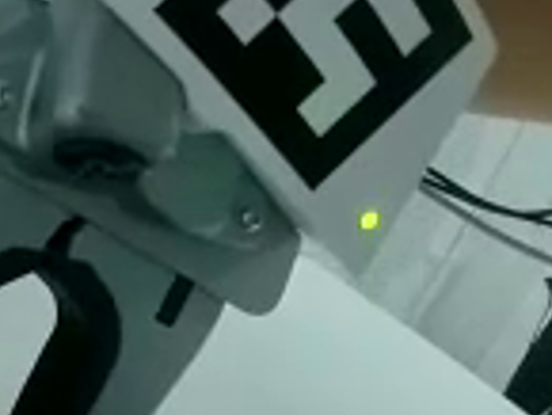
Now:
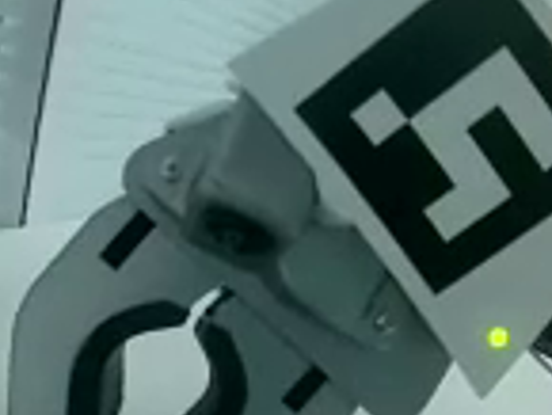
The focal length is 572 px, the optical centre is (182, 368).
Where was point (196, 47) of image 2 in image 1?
hidden
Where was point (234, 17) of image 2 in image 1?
hidden
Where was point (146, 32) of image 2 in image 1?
hidden
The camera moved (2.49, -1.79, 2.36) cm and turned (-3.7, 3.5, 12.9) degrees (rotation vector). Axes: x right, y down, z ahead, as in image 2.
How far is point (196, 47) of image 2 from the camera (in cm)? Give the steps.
Match in image 1: hidden, so can't triangulate
Depth ≈ 55.5 cm
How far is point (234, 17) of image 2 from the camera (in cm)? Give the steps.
Match in image 1: hidden, so can't triangulate
Depth ≈ 58.4 cm
